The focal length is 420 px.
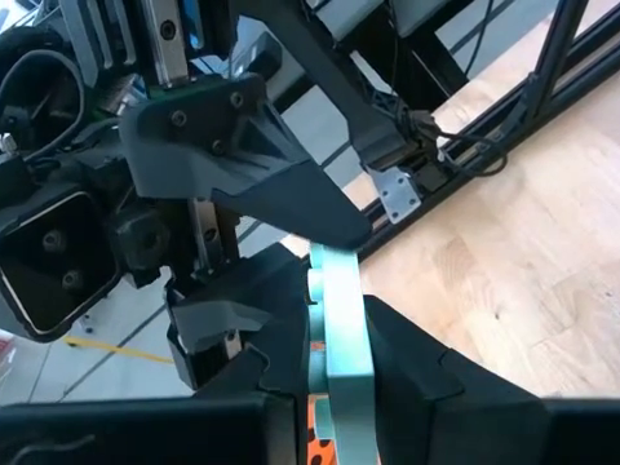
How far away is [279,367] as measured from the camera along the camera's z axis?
0.07m

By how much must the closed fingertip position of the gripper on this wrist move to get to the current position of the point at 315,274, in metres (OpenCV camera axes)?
(-0.004, -0.009, 0.003)

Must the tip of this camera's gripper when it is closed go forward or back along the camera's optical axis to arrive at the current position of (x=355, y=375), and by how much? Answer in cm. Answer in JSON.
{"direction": "back", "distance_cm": 2.9}

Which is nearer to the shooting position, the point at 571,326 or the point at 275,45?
the point at 571,326

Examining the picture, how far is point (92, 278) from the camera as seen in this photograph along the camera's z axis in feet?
0.54

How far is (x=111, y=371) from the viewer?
338.3 cm

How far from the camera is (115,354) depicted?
349.6 centimetres

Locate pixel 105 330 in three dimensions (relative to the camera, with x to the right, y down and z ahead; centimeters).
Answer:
(-199.4, 94.9, 396.8)

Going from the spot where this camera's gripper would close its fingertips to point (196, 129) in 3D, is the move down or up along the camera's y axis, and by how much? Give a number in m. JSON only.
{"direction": "up", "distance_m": 0.056}

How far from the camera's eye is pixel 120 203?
0.547 ft

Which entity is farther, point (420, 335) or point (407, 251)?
point (407, 251)

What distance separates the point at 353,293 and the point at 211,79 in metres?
0.10

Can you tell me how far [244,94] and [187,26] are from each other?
0.112ft

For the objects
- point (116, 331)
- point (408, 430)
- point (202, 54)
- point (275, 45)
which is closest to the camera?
point (408, 430)

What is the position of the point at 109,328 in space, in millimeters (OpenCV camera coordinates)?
(-1920, 919, 3896)

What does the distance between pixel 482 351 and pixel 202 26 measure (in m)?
0.42

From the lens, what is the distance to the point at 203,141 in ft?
0.48

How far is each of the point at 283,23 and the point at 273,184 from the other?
39.5cm

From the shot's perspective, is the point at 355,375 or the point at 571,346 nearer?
the point at 355,375

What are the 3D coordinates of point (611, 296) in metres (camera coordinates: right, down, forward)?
(0.274, 0.058, 0.387)

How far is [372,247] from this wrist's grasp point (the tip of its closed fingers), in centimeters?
53.0

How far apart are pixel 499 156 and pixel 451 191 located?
0.07 meters

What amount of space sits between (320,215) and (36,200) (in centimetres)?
10.4

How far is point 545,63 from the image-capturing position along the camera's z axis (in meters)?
0.48

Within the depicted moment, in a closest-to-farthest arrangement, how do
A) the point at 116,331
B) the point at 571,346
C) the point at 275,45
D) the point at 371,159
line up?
the point at 571,346 < the point at 371,159 < the point at 275,45 < the point at 116,331

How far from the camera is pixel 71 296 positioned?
15.7 centimetres

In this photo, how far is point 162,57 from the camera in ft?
0.46
